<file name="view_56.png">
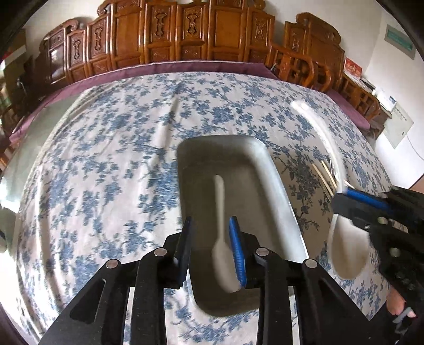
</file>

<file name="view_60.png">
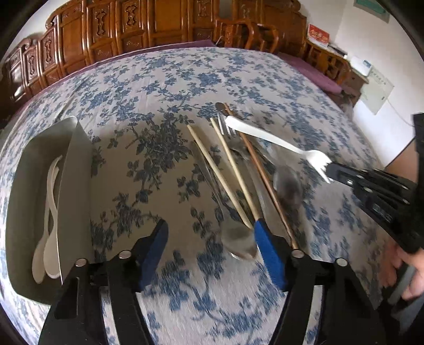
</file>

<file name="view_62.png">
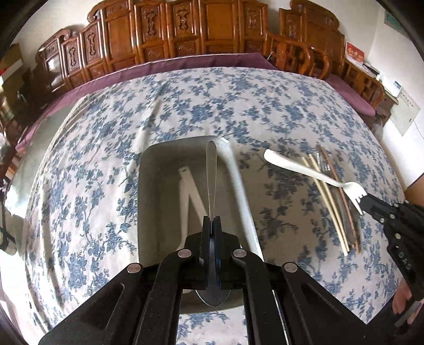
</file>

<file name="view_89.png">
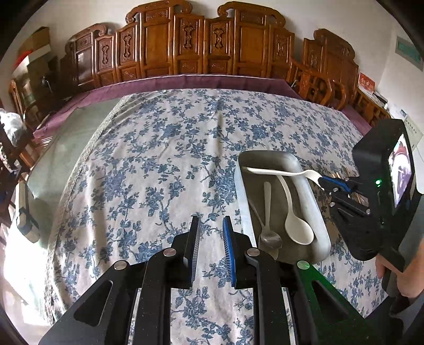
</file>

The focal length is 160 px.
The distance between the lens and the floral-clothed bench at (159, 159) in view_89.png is 33.1 centimetres.
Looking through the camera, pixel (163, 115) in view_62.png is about 32.7 centimetres away.
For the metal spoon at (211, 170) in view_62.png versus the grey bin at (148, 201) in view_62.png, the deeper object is the grey bin.
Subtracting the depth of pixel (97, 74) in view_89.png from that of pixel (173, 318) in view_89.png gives -74.0 centimetres.
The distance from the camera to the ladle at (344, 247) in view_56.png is 10.9 centimetres.
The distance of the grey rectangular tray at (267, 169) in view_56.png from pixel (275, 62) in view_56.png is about 107.4 centimetres.
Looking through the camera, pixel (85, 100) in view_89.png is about 83.2 centimetres away.
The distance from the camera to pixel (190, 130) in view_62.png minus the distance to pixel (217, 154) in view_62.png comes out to 5.6 centimetres.
